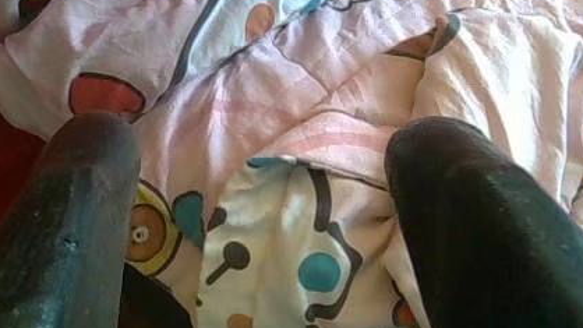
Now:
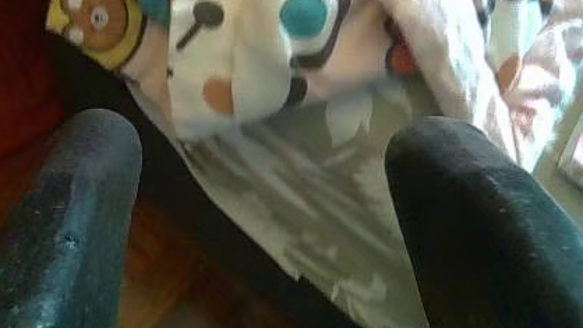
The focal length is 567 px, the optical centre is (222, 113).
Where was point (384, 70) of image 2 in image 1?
[391, 323]
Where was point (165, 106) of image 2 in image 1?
[192, 318]
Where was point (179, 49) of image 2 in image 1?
[208, 283]
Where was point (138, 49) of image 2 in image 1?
[172, 260]
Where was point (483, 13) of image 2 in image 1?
hidden
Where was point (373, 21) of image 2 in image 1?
[382, 278]
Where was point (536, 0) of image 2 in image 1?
hidden
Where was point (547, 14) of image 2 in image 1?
hidden
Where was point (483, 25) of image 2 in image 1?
hidden
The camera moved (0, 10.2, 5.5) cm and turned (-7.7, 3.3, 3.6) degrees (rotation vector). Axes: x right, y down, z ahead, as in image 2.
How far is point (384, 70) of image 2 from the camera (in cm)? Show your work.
Same point in image 1: (391, 323)
Lens distortion: small
Corrected for the turn = (391, 323) rotated by (7.7, -3.3, -3.6) degrees = (360, 228)
Parallax in y = 228 − 70 = 158 px
Pixels from centre = 228 − 113 = 115 px
Depth = (focal length × move down − pixels from centre × move ahead) ÷ parallax = (567 × 10.2 − 115 × 5.5) ÷ 158 = (5783.4 − 632.5) ÷ 158 = 5150.9 ÷ 158 = 32.6 cm
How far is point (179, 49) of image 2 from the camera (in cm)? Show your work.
Same point in image 1: (208, 283)
Lens distortion: small
Corrected for the turn = (208, 283) rotated by (7.7, -3.3, -3.6) degrees = (184, 205)
Parallax in y = 205 − 49 = 156 px
Pixels from centre = 205 − 113 = 92 px
Depth = (focal length × move down − pixels from centre × move ahead) ÷ parallax = (567 × 10.2 − 92 × 5.5) ÷ 156 = (5783.4 − 506) ÷ 156 = 5277.4 ÷ 156 = 33.8 cm
